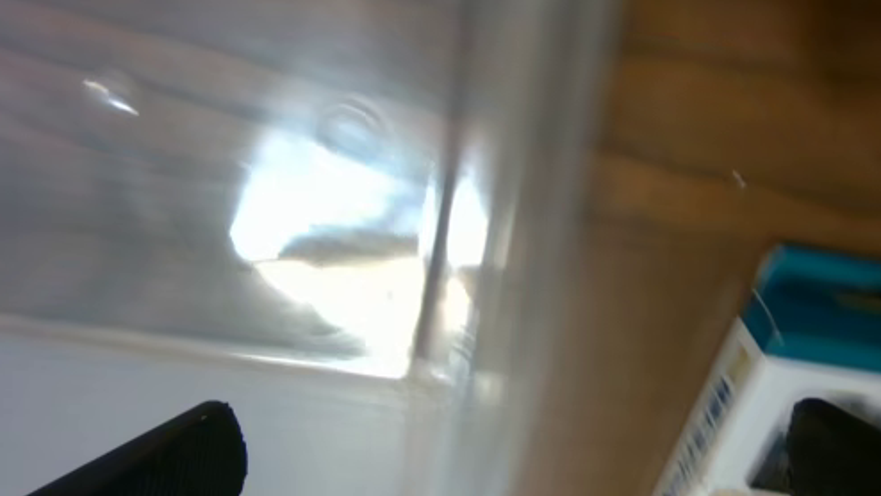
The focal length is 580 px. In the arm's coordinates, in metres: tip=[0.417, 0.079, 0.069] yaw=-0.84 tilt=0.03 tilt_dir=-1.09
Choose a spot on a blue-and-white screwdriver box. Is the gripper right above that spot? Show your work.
Blue-and-white screwdriver box: at (855, 330)
Spot straight below the gripper: (495, 238)
Offset right in the image ≈ 0.103 m
Offset up in the image ≈ -0.023 m
Image right, in the arm's axes = (cos(yaw), sin(yaw)) = (cos(-0.84), sin(-0.84)) = (0.667, -0.745)
Image up, in the arm's axes = (-sin(yaw), cos(yaw)) = (0.745, 0.667)
Move = offset right × image right + offset up × image up = 0.103 × (0.667, -0.745) + (-0.023) × (0.745, 0.667) = (0.052, -0.092) m
Goal = tip + move = (0.417, 0.079) + (0.052, -0.092) = (0.469, -0.013) m
Distance to move = √(0.052² + (-0.092)²) = 0.106 m
Lined up (within 0.02 m)? 0.106 ≥ 0.02, so no
